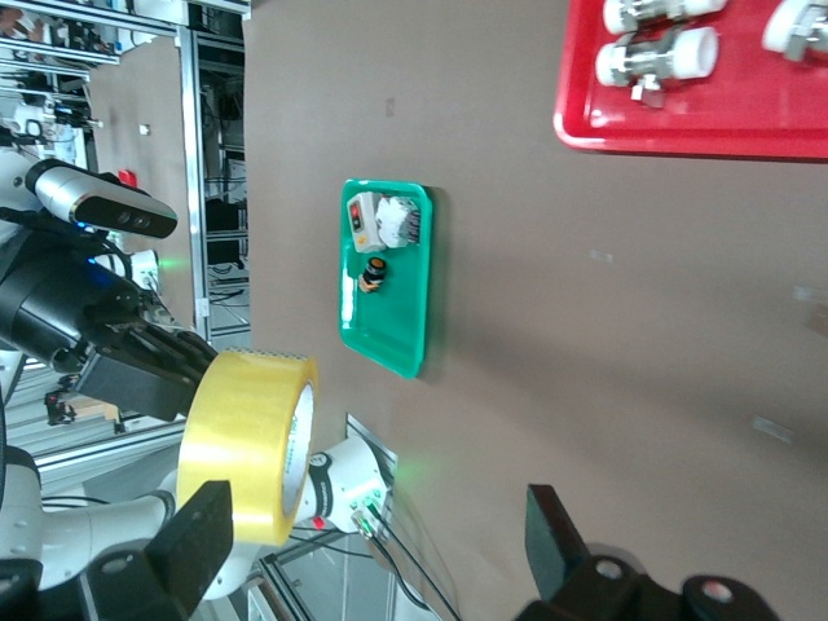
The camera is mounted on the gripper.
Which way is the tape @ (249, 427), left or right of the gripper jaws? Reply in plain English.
Relative to the end effector, the tape @ (249, 427) falls on the left.

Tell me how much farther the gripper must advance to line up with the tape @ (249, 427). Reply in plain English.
The gripper's remaining advance to be level with the tape @ (249, 427) is 10.9 centimeters.

